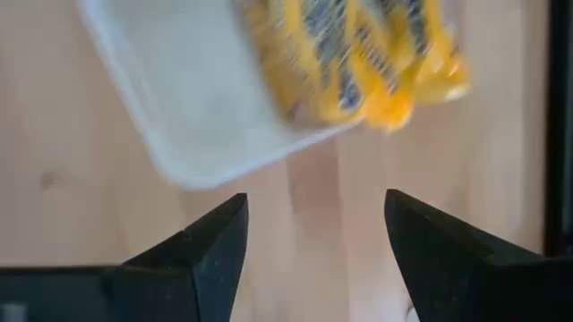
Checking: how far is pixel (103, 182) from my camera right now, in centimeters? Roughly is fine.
Its depth is about 22cm.
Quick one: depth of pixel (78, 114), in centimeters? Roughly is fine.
21cm from the camera.
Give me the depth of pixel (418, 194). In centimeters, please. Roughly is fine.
Pixel (418, 194) sits about 29cm away.
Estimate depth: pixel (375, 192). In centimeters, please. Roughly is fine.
The camera is 28cm from pixel (375, 192).
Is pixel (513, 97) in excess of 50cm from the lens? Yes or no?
no
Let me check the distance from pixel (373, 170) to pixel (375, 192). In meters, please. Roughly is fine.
Roughly 0.02m in a straight line.
